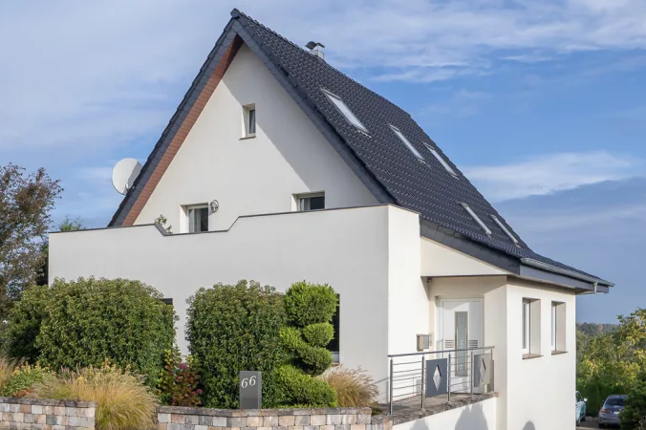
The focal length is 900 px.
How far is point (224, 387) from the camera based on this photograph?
14733 millimetres

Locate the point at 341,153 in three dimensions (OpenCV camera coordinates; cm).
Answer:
(39, -131, 1913)

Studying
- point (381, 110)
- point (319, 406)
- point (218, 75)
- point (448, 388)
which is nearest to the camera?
point (319, 406)

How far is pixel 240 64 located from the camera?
21657 mm

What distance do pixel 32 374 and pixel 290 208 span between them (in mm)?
7075

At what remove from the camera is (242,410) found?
12993 mm

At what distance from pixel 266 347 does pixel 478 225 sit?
1012 cm

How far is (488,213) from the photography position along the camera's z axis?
2613cm

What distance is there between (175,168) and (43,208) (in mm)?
4262

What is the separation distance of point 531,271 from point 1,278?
13.4 meters

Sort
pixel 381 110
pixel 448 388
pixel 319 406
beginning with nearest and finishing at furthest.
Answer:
pixel 319 406
pixel 448 388
pixel 381 110

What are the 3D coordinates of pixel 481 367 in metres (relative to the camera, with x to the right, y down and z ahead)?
(3.19, 3.07, 18.27)

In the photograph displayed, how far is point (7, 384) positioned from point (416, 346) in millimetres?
7846

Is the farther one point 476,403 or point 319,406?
point 476,403

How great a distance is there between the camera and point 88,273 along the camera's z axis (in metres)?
20.9

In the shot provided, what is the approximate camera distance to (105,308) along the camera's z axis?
1627 cm

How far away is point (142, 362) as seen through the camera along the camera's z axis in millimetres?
16054

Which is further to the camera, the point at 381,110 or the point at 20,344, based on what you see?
the point at 381,110

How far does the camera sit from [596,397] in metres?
40.2

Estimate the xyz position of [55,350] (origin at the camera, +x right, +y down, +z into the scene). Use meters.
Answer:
(-4.94, 2.50, 16.58)

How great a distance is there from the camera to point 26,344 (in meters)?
18.6

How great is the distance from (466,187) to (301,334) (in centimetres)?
1258

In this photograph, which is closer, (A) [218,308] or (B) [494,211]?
(A) [218,308]
